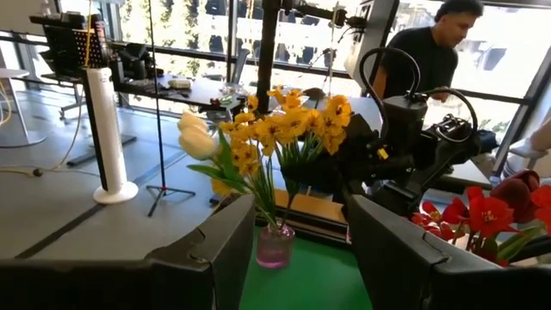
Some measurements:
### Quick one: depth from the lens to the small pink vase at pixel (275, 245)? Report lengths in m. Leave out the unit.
0.500

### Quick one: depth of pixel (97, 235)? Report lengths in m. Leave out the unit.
1.645

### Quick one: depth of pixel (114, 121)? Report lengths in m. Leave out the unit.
1.782

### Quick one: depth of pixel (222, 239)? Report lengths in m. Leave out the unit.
0.067

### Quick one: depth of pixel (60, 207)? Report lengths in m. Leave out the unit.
1.826

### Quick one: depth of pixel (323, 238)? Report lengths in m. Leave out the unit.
0.594

